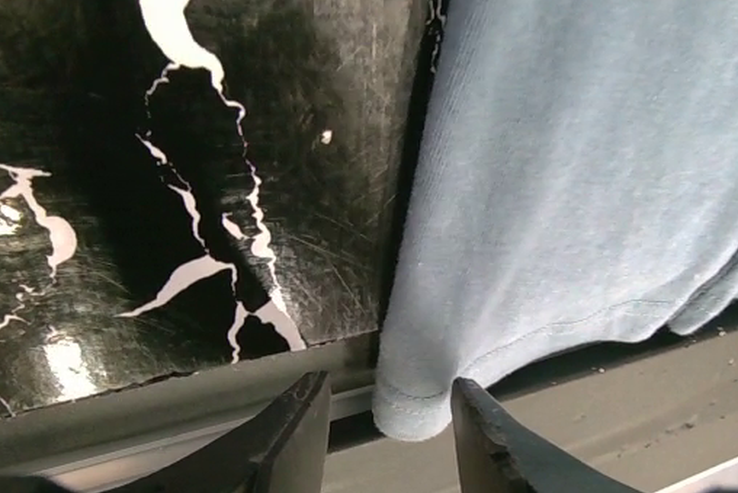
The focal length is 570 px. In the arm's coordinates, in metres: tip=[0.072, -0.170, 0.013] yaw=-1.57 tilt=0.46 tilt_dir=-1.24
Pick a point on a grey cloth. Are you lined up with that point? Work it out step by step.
Grey cloth: at (635, 114)
Where the gripper would land: (385, 381)
Gap right in the image ≈ 0.065 m
Gap up in the image ≈ 0.061 m
Image right, in the arm's axes = (cos(yaw), sin(yaw)) = (cos(-1.57), sin(-1.57)) = (0.001, -1.000)
Image up, in the arm's axes = (-sin(yaw), cos(yaw)) = (1.000, 0.001)
Move = gap right × image right + gap up × image up = 0.065 × (0.001, -1.000) + 0.061 × (1.000, 0.001) = (0.061, -0.065) m
Goal = tip + move = (0.072, -0.170) + (0.061, -0.065) = (0.133, -0.235) m
Distance to move = √(0.061² + (-0.065)²) = 0.089 m
Lined up (within 0.02 m)? 0.089 ≥ 0.02, so no
